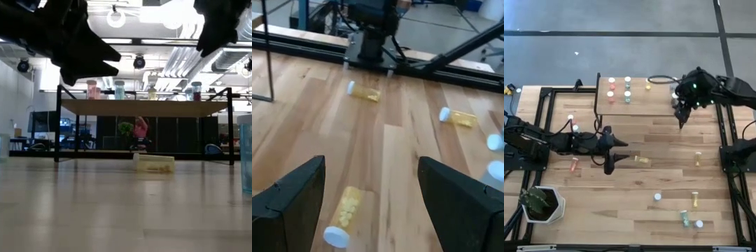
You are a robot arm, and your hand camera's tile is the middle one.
The fallen yellow bottle located at (343, 215): nearer than 90 mm to the end effector's fingertips? Yes or no?
=> no
